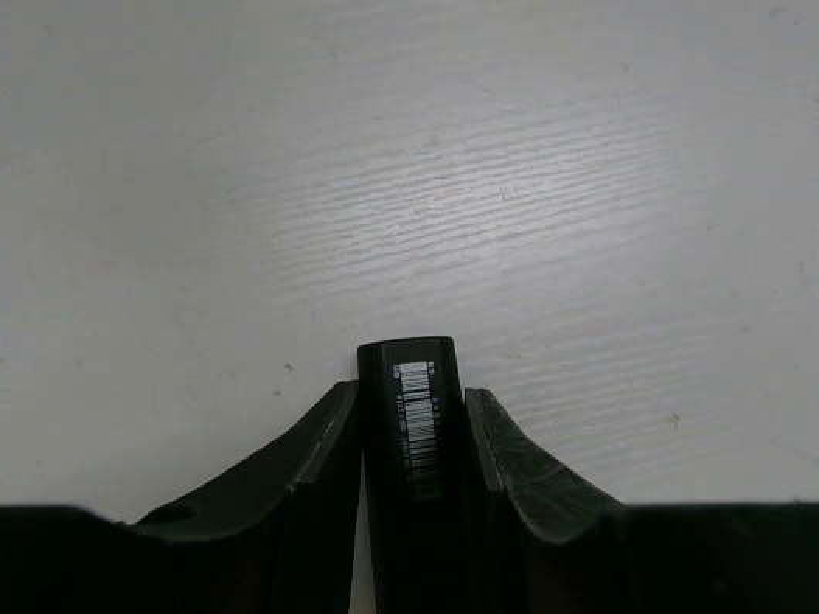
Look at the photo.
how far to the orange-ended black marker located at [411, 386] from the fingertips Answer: 1.2 centimeters.
